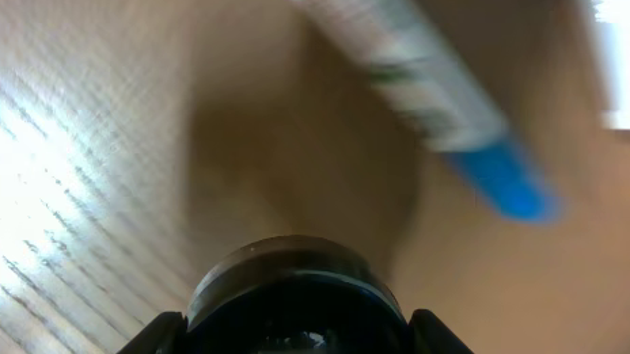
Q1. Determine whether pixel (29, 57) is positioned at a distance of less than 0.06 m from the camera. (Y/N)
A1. N.

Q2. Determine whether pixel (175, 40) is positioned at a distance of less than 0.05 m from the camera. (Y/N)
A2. N.

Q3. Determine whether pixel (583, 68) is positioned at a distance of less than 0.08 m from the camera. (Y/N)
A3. N.

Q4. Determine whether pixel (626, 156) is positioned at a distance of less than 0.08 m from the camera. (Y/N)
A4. N.

